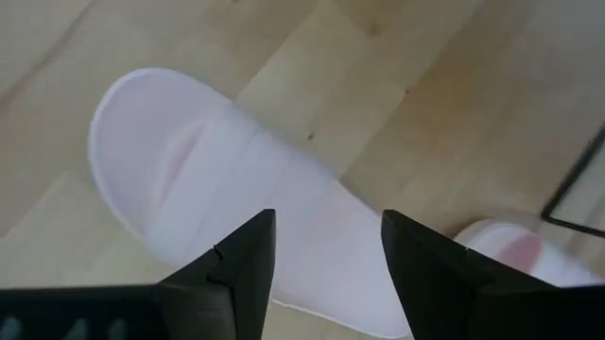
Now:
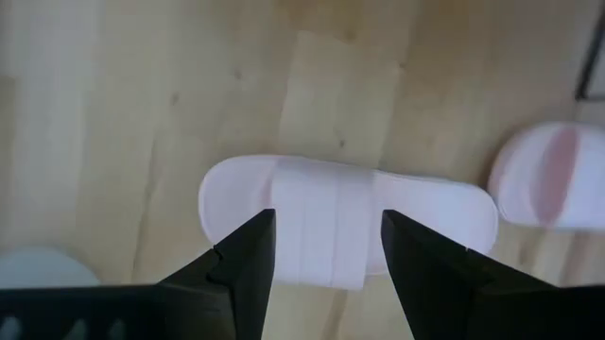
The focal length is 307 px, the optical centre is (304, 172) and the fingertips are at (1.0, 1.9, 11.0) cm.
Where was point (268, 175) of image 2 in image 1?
[207, 120]
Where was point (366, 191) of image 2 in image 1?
[319, 195]
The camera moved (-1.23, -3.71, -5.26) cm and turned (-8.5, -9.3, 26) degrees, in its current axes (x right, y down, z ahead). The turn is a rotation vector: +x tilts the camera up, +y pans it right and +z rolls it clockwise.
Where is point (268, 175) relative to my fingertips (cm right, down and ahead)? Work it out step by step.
Same point in image 1: (207, 120)
Lens distortion: small
Without the rotation = (207, 120) rotated by (8.5, 9.3, -26) degrees = (234, 113)
Parallax in y = 113 − 175 = -62 px
Pixels from centre = 113 − 172 = -59 px
Depth = (focal length × move down − pixels from centre × move ahead) / parallax = (307 × (-3.71) − (-59) × (-5.26)) / (-62) = (-1138.97 − 310.34) / (-62) = -1449.31 / (-62) = 23.4 cm
Right of the camera = (x − centre x) × depth / focal length = (268 − 304) × 23.4 / 307 = -2.7 cm
Down from the camera = (y − centre y) × depth / focal length = (175 − 172) × 23.4 / 307 = 0.2 cm
Offset = (right, down, depth) − fingertips = (-2.7, 0.2, 23.4) − (1.0, 1.9, 11.0) = (-3.7, -1.7, 12.4) cm
Between the fingers? no
